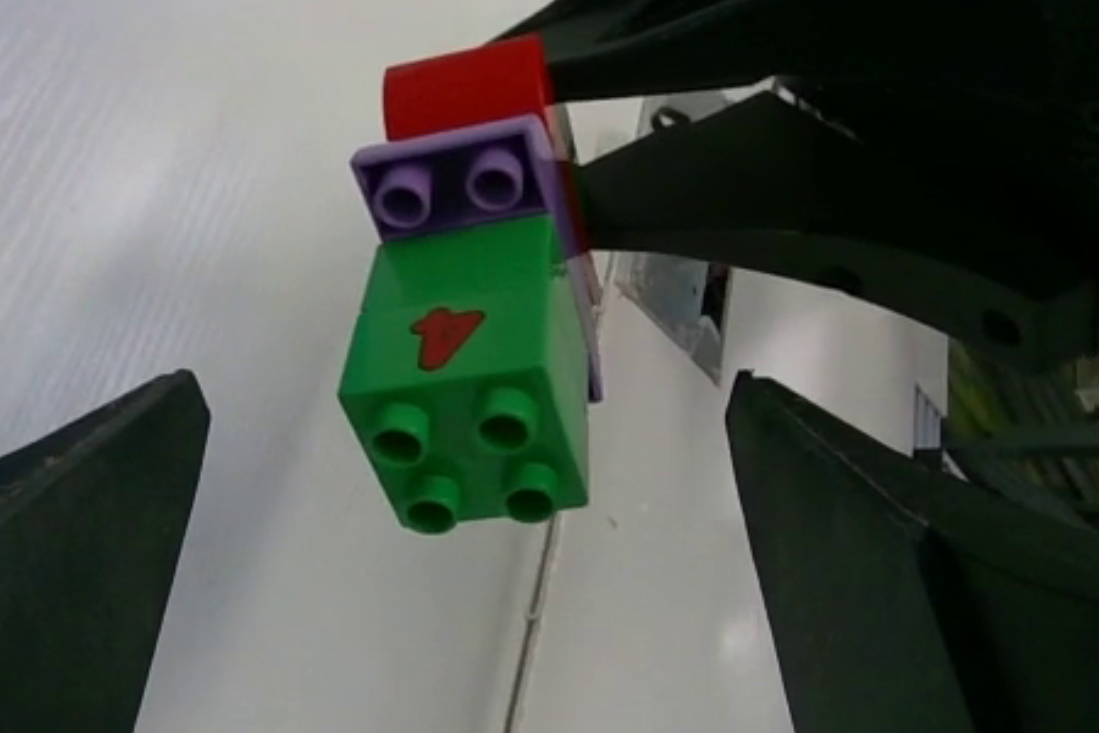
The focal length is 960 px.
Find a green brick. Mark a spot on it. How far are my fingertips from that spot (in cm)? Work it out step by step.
Where the fingertips would meet: at (461, 396), depth ~ 14.9 cm
Green brick: at (477, 436), depth ~ 13.7 cm
Ahead = object depth - fingertip depth = 13.7 - 14.9 = -1.2 cm
Right of the fingertips ~ 0.3 cm
Down from the fingertips ~ 0.4 cm
Total distance = sqrt(ahead**2 + right**2 + down**2) = sqrt((-1.2)**2 + 0.3**2 + 0.4**2) = 1.3 cm
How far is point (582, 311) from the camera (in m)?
0.185
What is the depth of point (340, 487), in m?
0.366
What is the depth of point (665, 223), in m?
0.208
